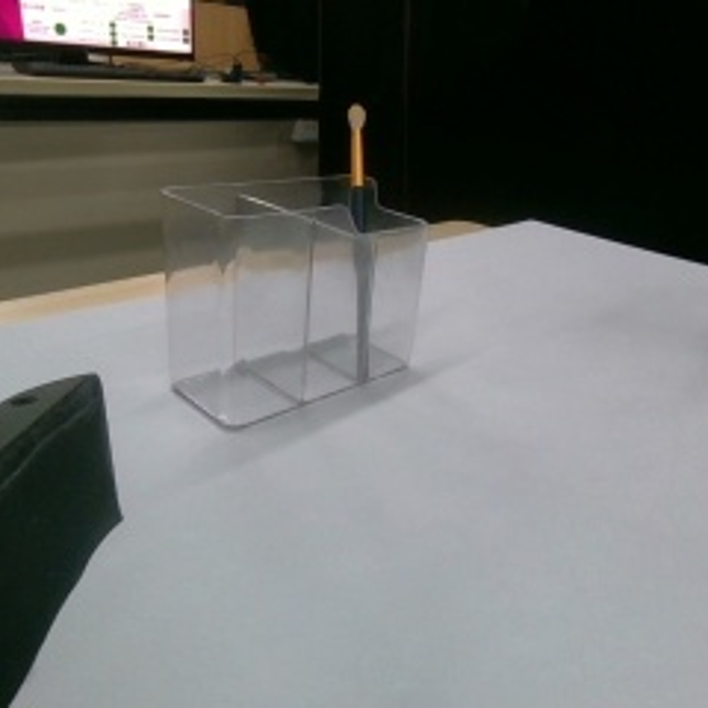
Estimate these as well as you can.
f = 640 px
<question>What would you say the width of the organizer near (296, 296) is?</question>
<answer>It measures about 136 millimeters.</answer>
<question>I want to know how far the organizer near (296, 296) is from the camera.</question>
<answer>Maybe 289 millimeters.</answer>
